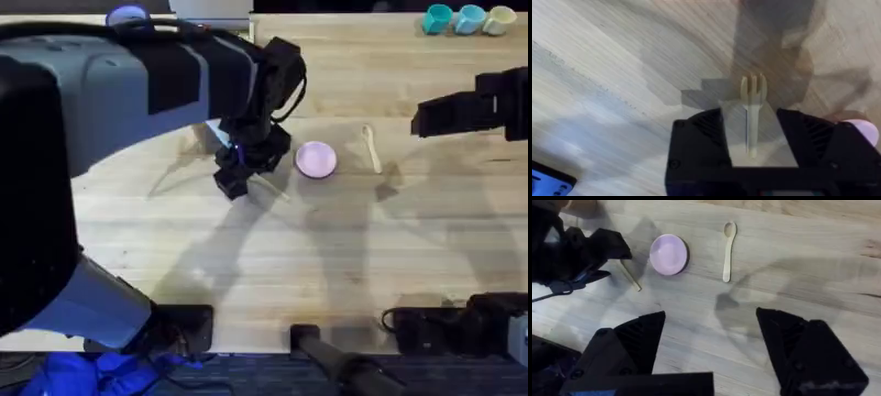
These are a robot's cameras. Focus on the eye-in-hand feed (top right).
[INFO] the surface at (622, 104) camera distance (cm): 19.9
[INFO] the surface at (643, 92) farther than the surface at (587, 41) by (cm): 2.9
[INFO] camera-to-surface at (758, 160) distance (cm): 25.5
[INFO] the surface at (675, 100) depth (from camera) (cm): 19.8
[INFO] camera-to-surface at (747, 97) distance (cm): 19.6
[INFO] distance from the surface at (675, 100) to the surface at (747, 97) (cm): 7.1
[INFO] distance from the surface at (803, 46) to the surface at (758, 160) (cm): 15.1
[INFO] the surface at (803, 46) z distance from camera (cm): 17.1
